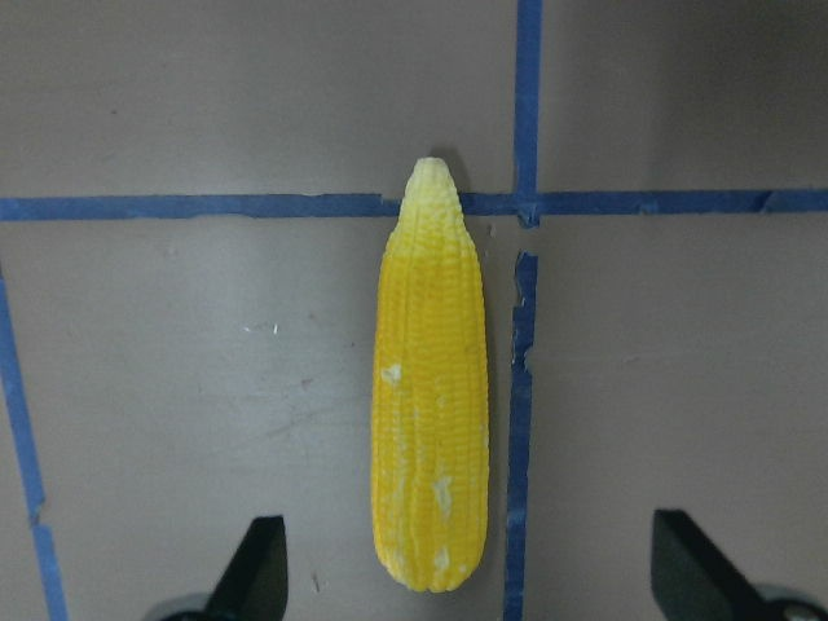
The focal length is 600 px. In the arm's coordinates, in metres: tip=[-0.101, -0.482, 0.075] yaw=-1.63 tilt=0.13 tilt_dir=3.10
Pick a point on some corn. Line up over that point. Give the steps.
Corn: pixel (430, 408)
Going straight down, the gripper lands at: (450, 415)
Offset right in the picture ≈ -0.008 m
Offset up in the picture ≈ 0.004 m
Picture right, in the arm's axes = (cos(yaw), sin(yaw)) = (cos(-1.63), sin(-1.63)) = (-0.059, -0.998)
Picture up, in the arm's axes = (-sin(yaw), cos(yaw)) = (0.998, -0.059)
Move = offset right × picture right + offset up × picture up = -0.008 × (-0.059, -0.998) + 0.004 × (0.998, -0.059) = (0.004, 0.008) m
Target = tip + move = (-0.101, -0.482) + (0.004, 0.008) = (-0.097, -0.474) m
Length of the move = √(0.004² + 0.008²) = 0.009 m
Lined up before moving (within 0.02 m)? 0.009 < 0.02, so yes
